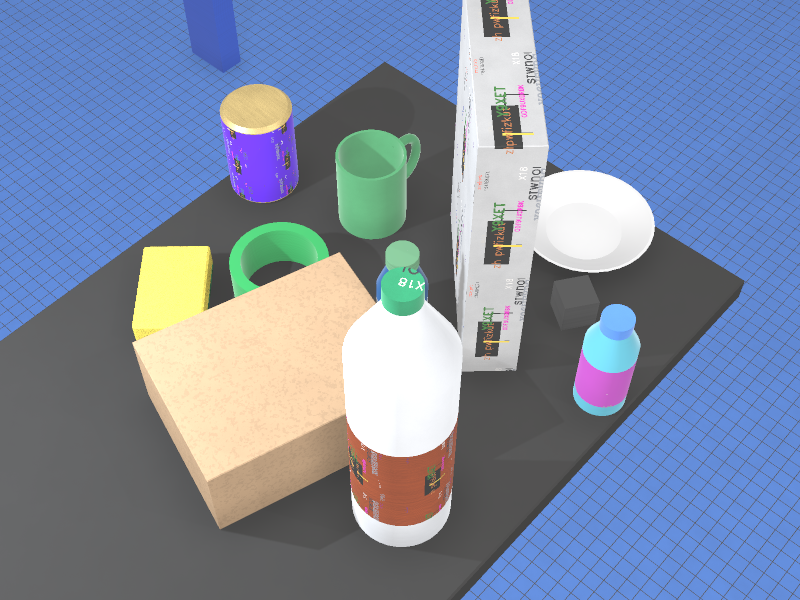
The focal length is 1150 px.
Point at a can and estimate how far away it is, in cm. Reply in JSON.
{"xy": [260, 142], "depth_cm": 116.3}
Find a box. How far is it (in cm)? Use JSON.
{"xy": [259, 387], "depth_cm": 99.1}
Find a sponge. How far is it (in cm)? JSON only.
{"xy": [171, 287], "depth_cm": 112.9}
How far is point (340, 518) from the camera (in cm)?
101.1
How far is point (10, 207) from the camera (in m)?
2.493
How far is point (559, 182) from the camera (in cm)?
123.6
